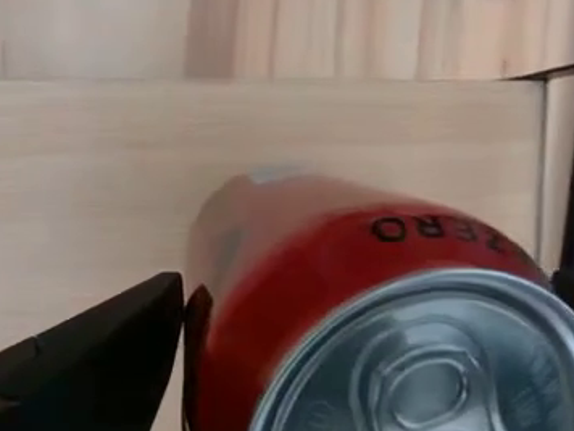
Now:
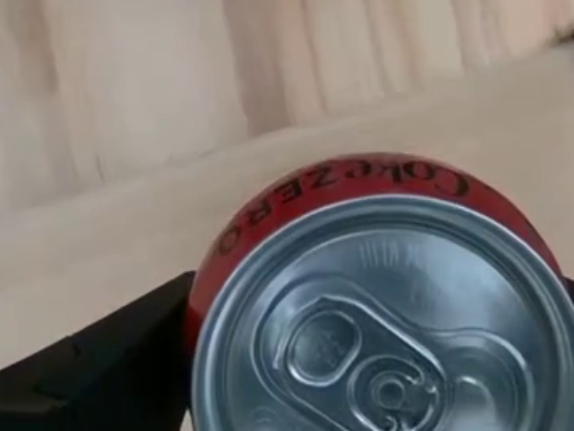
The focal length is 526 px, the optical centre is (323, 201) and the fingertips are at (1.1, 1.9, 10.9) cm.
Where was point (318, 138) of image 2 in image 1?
[273, 98]
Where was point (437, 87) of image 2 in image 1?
[404, 84]
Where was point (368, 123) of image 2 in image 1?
[327, 98]
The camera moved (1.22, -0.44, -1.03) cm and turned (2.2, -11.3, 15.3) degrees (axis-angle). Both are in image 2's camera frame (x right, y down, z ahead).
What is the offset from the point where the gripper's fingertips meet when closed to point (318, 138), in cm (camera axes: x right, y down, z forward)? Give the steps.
Same point in image 1: (273, 98)
Lens distortion: small
Without the rotation = (273, 98) rotated by (-2.2, 11.3, -15.3) degrees = (353, 122)
Parallax in x = 353 - 318 = 35 px
Pixels from centre = 353 - 323 = 30 px
Depth = (focal length * move right - pixels from centre * move ahead) / parallax = (526 * 1.22 - 30 * (-1.03)) / 35 = (641.72 - (-30.9)) / 35 = 672.62 / 35 = 19.2 cm
Right of the camera = (x - centre x) * depth / focal length = (318 - 323) * 19.2 / 526 = -0.2 cm
Down from the camera = (y - centre y) * depth / focal length = (138 - 201) * 19.2 / 526 = -2.3 cm
From the fingertips = (right, down, depth) - fingertips = (-0.2, -2.3, 19.2) - (1.1, 1.9, 10.9) = (-1.3, -4.2, 8.3) cm
Between the fingers? no
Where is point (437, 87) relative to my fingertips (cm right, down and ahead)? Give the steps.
Same point in image 1: (404, 84)
Lens distortion: small
Without the rotation = (404, 84) rotated by (-2.2, 11.3, -15.3) degrees = (479, 68)
Parallax in x = 479 - 437 = 42 px
Pixels from centre = 479 - 323 = 156 px
Depth = (focal length * move right - pixels from centre * move ahead) / parallax = (526 * 1.22 - 156 * (-1.03)) / 42 = (641.72 - (-160.68)) / 42 = 802.4 / 42 = 19.1 cm
Right of the camera = (x - centre x) * depth / focal length = (437 - 323) * 19.1 / 526 = 4.1 cm
Down from the camera = (y - centre y) * depth / focal length = (87 - 201) * 19.1 / 526 = -4.1 cm
From the fingertips = (right, down, depth) - fingertips = (4.1, -4.1, 19.1) - (1.1, 1.9, 10.9) = (3.0, -6.0, 8.2) cm
Between the fingers? no
